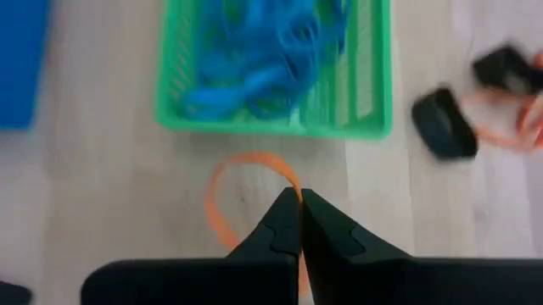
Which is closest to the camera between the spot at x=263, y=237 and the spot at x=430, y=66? the spot at x=263, y=237
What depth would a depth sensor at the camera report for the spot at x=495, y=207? approximately 19.8 centimetres
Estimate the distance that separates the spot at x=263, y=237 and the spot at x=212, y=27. approximately 14.0 centimetres
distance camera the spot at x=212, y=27 approximately 16.4 centimetres
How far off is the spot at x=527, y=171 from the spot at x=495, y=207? approximately 4.0 centimetres
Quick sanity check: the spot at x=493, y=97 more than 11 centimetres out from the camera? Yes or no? yes
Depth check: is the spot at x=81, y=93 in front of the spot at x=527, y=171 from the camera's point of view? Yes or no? yes
